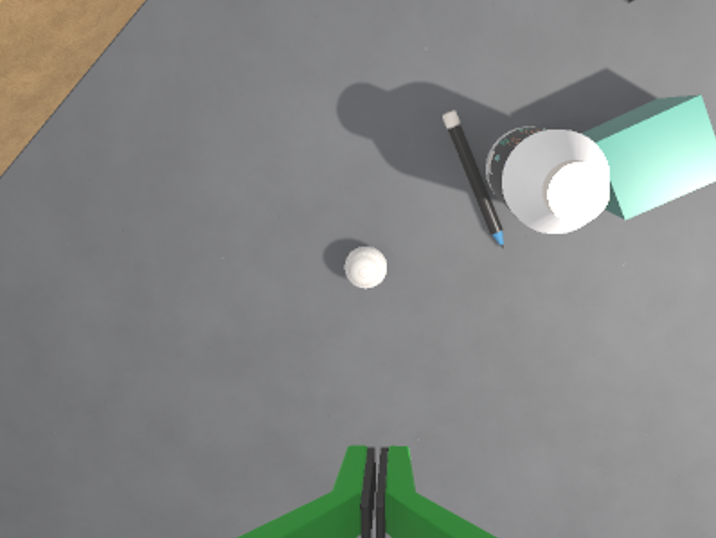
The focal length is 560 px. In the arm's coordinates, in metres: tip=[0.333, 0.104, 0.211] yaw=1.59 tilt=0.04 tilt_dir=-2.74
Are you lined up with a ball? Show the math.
Ball: pixel (366, 267)
Going straight down, the gripper lands at: (406, 244)
Error right in the image ~ -0.028 m
Error up in the image ~ -0.009 m
Image right, in the arm's axes = (cos(yaw), sin(yaw)) = (cos(1.59), sin(1.59)) = (-0.019, 1.000)
Image up, in the arm's axes = (-sin(yaw), cos(yaw)) = (-1.000, -0.019)
Move = error right * image right + error up * image up = -0.028 * (-0.019, 1.000) + (-0.009) * (-1.000, -0.019) = (0.010, -0.028) m
New position = tip + move = (0.333, 0.104) + (0.010, -0.028) = (0.343, 0.076) m
Distance to move = sqrt(0.010**2 + (-0.028)**2) = 0.030 m
Lined up (within 0.02 m)? 0.030 >= 0.02, so no
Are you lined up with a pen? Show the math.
Pen: pixel (474, 175)
Going straight down, the gripper lands at: (406, 244)
Error right in the image ~ 0.050 m
Error up in the image ~ 0.053 m
Image right, in the arm's axes = (cos(yaw), sin(yaw)) = (cos(1.59), sin(1.59)) = (-0.019, 1.000)
Image up, in the arm's axes = (-sin(yaw), cos(yaw)) = (-1.000, -0.019)
Move = error right * image right + error up * image up = 0.050 * (-0.019, 1.000) + 0.053 * (-1.000, -0.019) = (-0.054, 0.049) m
New position = tip + move = (0.333, 0.104) + (-0.054, 0.049) = (0.279, 0.153) m
Distance to move = sqrt((-0.054)**2 + 0.049**2) = 0.073 m
Lined up (within 0.02 m)? 0.073 >= 0.02, so no
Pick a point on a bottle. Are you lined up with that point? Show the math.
Bottle: pixel (547, 182)
Going straight down, the gripper lands at: (406, 244)
Error right in the image ~ 0.074 m
Error up in the image ~ 0.063 m
Image right, in the arm's axes = (cos(yaw), sin(yaw)) = (cos(1.59), sin(1.59)) = (-0.019, 1.000)
Image up, in the arm's axes = (-sin(yaw), cos(yaw)) = (-1.000, -0.019)
Move = error right * image right + error up * image up = 0.074 * (-0.019, 1.000) + 0.063 * (-1.000, -0.019) = (-0.064, 0.073) m
New position = tip + move = (0.333, 0.104) + (-0.064, 0.073) = (0.269, 0.177) m
Distance to move = sqrt((-0.064)**2 + 0.073**2) = 0.097 m
Lined up (within 0.02 m)? 0.097 >= 0.02, so no
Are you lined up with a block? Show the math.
Block: pixel (657, 153)
Going straight down, the gripper lands at: (406, 244)
Error right in the image ~ 0.157 m
Error up in the image ~ 0.071 m
Image right, in the arm's axes = (cos(yaw), sin(yaw)) = (cos(1.59), sin(1.59)) = (-0.019, 1.000)
Image up, in the arm's axes = (-sin(yaw), cos(yaw)) = (-1.000, -0.019)
Move = error right * image right + error up * image up = 0.157 * (-0.019, 1.000) + 0.071 * (-1.000, -0.019) = (-0.074, 0.156) m
New position = tip + move = (0.333, 0.104) + (-0.074, 0.156) = (0.259, 0.260) m
Distance to move = sqrt((-0.074)**2 + 0.156**2) = 0.173 m
Lined up (within 0.02 m)? 0.173 >= 0.02, so no
